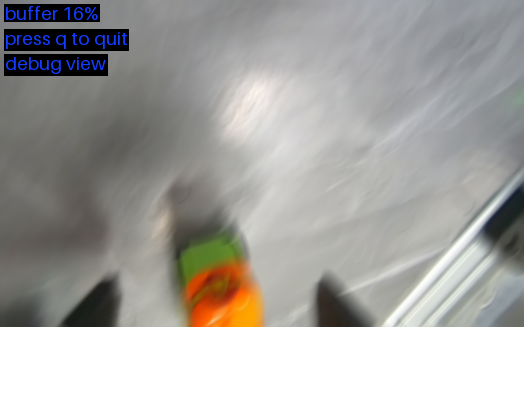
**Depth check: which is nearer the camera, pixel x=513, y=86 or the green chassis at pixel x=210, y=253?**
green chassis at pixel x=210, y=253

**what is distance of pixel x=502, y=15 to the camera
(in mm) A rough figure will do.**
135

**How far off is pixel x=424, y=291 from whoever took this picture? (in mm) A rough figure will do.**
222

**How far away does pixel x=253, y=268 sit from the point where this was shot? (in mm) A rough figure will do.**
140

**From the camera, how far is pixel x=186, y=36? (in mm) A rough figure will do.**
81

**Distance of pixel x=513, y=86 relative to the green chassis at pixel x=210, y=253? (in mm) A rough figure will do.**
172

